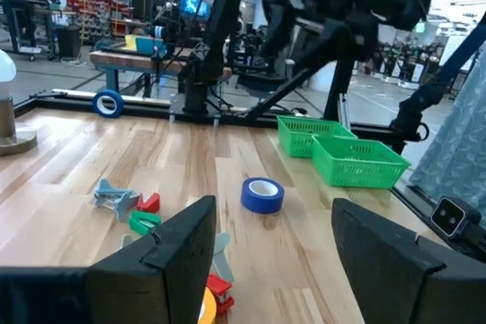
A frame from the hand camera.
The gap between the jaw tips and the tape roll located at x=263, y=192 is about 33 cm.
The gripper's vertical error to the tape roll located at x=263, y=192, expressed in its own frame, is 13 cm down.
